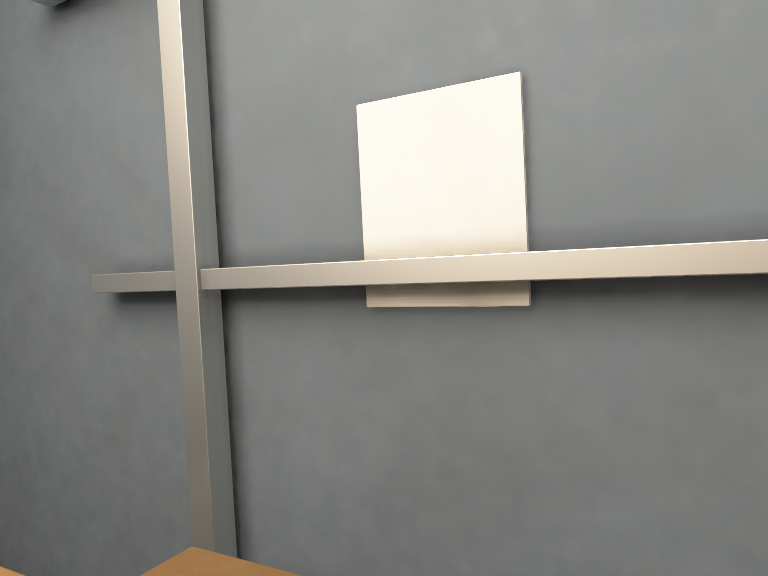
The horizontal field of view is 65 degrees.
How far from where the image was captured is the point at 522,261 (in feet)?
2.720

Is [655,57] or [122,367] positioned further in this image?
[122,367]

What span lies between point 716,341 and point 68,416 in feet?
4.616

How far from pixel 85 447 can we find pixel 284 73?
1.004 meters

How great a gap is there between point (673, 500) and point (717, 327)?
0.241 m

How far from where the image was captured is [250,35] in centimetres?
111.6

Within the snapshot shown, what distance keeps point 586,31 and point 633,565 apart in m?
0.743

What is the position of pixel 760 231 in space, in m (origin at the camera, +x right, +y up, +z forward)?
(0.464, 0.070, 0.741)

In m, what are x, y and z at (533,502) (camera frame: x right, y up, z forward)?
(0.225, -0.322, 0.904)

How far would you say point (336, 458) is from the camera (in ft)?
3.541

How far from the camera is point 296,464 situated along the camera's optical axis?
1.126 metres

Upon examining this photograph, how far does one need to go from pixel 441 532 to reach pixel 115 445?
2.688 ft

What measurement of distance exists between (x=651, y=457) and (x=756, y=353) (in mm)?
192

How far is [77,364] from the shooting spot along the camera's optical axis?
1.438 metres

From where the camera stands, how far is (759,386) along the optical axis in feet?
2.465

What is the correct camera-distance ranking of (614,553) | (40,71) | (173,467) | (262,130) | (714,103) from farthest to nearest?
(40,71), (173,467), (262,130), (614,553), (714,103)

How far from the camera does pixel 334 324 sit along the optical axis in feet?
3.489

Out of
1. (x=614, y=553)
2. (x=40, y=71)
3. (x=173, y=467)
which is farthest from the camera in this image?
(x=40, y=71)

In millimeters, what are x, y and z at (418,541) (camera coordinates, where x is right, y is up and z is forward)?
(58, -424, 1007)

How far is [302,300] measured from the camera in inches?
43.11

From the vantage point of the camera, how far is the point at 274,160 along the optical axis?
3.631ft

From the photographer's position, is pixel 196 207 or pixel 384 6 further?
pixel 196 207

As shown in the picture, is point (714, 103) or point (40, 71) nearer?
point (714, 103)
